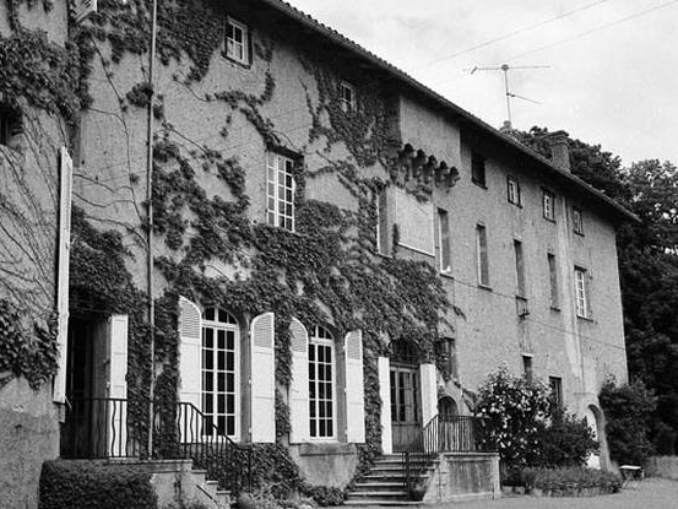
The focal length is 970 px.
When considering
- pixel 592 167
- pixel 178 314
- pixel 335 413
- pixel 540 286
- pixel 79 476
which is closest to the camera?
pixel 79 476

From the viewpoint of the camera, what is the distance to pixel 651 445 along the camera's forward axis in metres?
29.5

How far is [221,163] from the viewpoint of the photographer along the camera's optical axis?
15.6 m

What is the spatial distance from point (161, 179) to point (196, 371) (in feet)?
9.45

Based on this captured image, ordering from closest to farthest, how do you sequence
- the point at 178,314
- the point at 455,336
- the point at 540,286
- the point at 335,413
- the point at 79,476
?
1. the point at 79,476
2. the point at 178,314
3. the point at 335,413
4. the point at 455,336
5. the point at 540,286

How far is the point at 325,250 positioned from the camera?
17846mm

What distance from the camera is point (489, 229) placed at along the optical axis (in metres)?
24.2

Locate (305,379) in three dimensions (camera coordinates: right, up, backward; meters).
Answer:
(-0.56, -2.12, -16.55)

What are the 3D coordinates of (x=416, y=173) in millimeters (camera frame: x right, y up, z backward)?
(1668, 1755, -21222)

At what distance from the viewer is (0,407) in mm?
8423

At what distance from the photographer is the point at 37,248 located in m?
9.35

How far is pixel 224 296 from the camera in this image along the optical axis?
15121 mm

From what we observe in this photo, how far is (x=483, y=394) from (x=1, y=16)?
14.3 meters

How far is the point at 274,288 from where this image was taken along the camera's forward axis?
16235 mm

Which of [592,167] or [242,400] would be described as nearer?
[242,400]

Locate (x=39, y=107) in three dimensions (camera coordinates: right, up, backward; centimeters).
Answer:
(-303, 149, -969)

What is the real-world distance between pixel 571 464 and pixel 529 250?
6320 millimetres

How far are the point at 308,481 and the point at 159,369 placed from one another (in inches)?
150

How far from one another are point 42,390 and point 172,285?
17.1 feet

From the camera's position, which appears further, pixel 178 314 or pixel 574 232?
pixel 574 232

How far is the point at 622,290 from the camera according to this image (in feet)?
120

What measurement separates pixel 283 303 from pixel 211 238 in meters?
2.04

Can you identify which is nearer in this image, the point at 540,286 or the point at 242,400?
the point at 242,400
